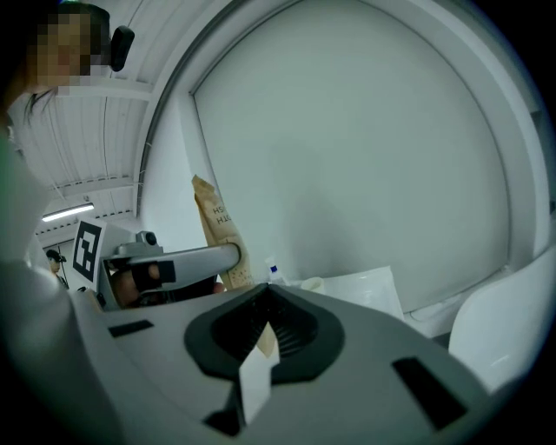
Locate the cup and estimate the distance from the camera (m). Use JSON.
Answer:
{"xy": [312, 284], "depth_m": 0.383}

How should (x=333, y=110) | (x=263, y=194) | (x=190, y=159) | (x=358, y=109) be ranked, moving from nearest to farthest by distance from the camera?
(x=358, y=109), (x=333, y=110), (x=263, y=194), (x=190, y=159)

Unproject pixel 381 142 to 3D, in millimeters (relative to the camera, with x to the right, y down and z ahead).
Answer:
(378, -285, 356)

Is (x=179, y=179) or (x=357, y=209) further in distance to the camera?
(x=179, y=179)

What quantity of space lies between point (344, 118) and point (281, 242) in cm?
60.6

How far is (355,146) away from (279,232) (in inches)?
19.32

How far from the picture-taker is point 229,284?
4.56 inches

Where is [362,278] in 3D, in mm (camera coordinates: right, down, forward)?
(250, 168, 326)

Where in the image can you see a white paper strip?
(254, 382)

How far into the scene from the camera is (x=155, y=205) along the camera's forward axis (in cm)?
102.4

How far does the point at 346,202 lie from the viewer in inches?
18.29

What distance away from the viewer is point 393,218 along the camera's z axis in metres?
0.385

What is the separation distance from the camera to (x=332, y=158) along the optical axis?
1.506 feet

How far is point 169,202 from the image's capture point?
0.929m

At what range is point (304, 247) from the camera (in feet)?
1.902

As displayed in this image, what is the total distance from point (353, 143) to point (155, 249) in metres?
0.616

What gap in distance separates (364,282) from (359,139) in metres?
0.490

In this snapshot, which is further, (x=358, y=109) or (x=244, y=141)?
(x=244, y=141)

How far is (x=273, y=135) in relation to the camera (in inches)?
21.91
